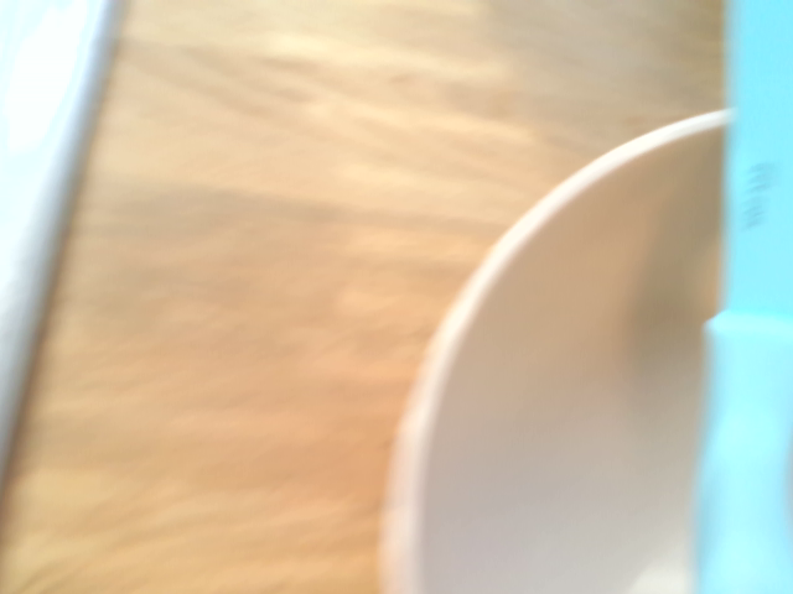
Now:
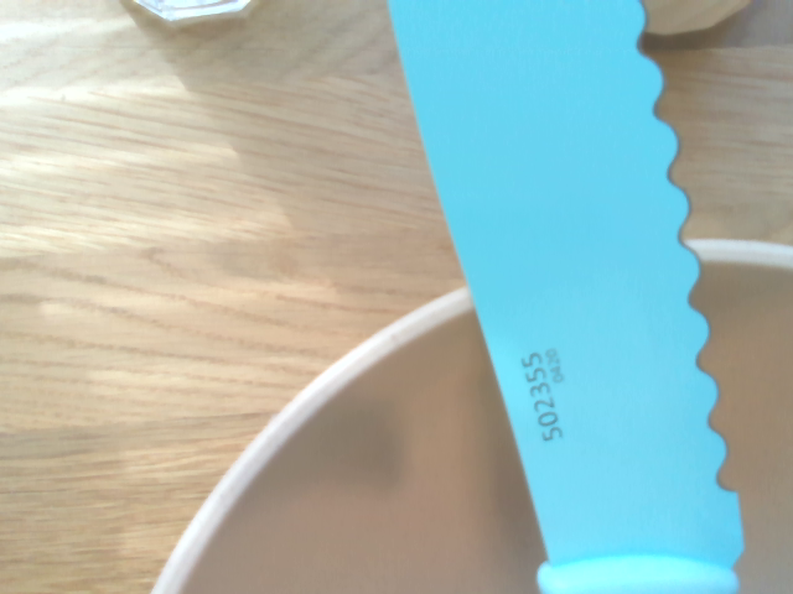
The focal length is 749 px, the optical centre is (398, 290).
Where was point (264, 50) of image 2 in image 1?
out of view
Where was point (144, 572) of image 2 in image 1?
[357, 318]
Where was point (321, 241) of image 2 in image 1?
[530, 98]
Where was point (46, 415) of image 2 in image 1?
[301, 187]
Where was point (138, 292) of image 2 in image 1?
[382, 108]
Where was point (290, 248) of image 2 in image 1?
[505, 98]
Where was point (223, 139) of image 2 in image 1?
[467, 0]
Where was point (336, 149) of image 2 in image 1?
[555, 26]
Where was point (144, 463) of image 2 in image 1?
[370, 238]
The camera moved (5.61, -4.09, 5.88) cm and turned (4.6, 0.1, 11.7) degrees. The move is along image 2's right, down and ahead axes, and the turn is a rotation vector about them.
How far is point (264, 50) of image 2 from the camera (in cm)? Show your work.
Same point in image 1: out of view, so can't triangulate
Depth by eye ≈ 22.7 cm
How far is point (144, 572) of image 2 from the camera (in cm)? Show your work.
Same point in image 1: (357, 318)
Lens distortion: small
With the camera's turn undone = (357, 318) rotated by (-4.6, -0.1, -11.7) degrees = (368, 386)
Parallax in x = 368 - 144 = 224 px
Pixels from centre = 368 - 398 = -30 px
Depth = (focal length · move right - pixels from centre · move ahead) / parallax = (749 · 5.61 - (-30) · 5.88) / 224 = (4201.89 - (-176.4)) / 224 = 4378.29 / 224 = 19.5 cm
